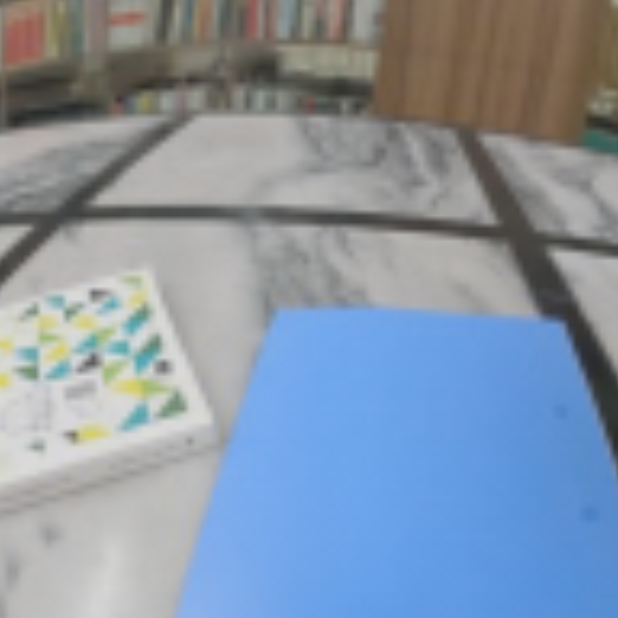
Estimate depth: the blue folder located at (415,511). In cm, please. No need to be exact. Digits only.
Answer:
28
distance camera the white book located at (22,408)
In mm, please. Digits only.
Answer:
334
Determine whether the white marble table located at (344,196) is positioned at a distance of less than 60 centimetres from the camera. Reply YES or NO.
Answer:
NO
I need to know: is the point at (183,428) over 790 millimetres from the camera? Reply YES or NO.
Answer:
NO
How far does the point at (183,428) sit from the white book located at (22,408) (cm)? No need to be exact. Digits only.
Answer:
12
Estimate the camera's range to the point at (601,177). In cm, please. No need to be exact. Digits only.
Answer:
96
